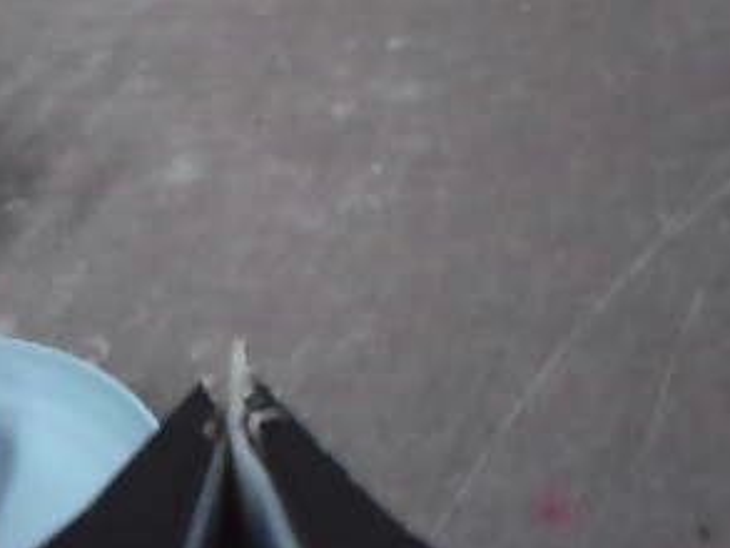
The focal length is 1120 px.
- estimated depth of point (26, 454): 33 cm
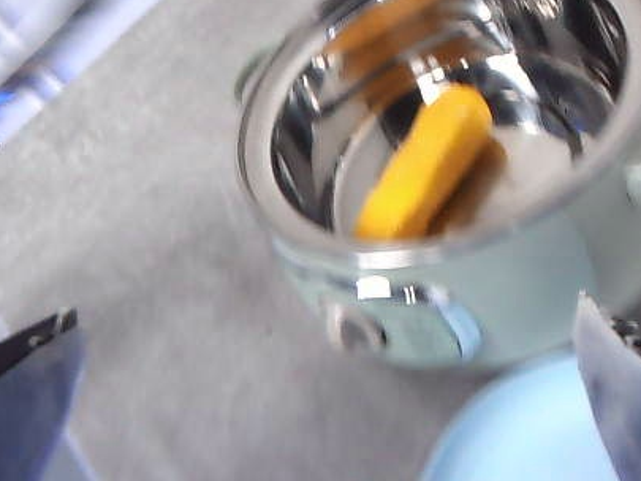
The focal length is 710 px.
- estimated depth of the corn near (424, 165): 41 cm
